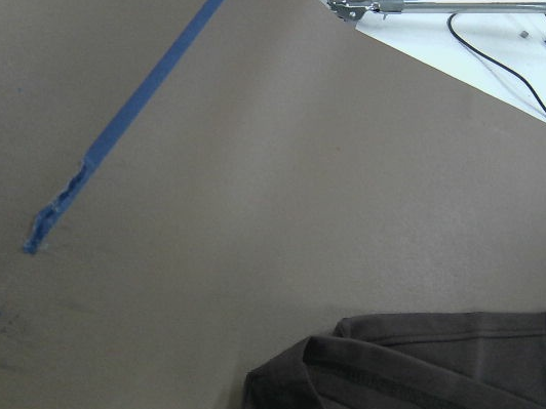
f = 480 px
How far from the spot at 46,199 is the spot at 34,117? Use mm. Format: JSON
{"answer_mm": 51}
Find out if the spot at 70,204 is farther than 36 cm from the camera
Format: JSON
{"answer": false}
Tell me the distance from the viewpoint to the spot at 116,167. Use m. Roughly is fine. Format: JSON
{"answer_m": 0.26}
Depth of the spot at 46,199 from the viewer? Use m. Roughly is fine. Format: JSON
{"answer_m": 0.24}
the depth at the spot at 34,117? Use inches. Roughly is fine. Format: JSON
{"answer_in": 10}
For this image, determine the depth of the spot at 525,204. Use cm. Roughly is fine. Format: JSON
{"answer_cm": 32}
